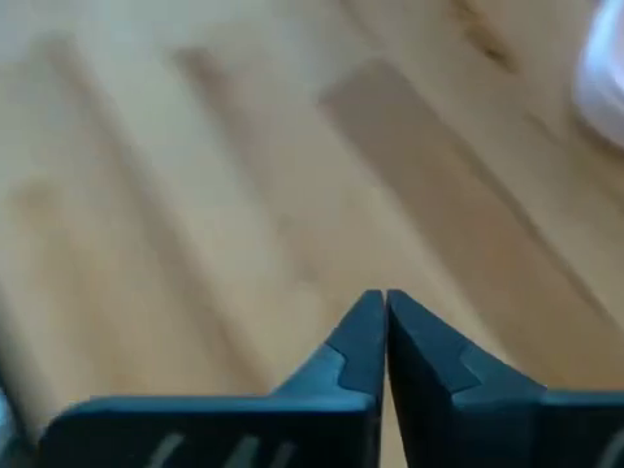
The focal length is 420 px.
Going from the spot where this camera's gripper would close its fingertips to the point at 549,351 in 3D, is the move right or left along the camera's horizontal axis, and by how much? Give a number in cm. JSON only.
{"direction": "right", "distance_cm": 7.7}

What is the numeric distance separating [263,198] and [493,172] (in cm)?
10.5

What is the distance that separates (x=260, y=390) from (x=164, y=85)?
0.524 feet

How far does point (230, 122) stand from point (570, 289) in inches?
6.79

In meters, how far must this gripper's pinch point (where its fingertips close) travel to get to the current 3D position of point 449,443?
0.052

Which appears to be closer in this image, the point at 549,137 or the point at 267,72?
the point at 549,137

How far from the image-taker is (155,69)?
8.93 inches

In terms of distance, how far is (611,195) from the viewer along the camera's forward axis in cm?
16.9

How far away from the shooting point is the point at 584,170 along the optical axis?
6.83 inches

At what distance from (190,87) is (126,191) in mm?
62

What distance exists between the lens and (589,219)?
0.169 metres

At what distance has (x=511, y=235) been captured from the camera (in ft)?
0.572

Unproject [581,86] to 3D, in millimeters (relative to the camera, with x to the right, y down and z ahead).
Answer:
(121, -67, 179)

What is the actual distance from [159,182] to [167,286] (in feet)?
0.169

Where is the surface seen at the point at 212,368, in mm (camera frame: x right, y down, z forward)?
(-43, 59, 189)

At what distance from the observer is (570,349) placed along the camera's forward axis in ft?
0.529

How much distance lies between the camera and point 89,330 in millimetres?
204

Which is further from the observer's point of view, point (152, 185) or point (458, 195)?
point (152, 185)

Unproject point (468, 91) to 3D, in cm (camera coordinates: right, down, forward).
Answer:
(7.3, -6.7, 19.1)

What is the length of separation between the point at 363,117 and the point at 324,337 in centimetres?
10.3

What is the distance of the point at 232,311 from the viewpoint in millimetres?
192

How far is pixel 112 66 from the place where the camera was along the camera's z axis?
233mm

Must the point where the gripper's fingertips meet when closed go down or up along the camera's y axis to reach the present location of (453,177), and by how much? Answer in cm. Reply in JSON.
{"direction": "up", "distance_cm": 4.4}

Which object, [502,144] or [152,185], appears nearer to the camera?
[502,144]

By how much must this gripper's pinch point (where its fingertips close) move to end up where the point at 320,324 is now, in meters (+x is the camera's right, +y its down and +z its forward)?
(-0.016, 0.020, 0.075)
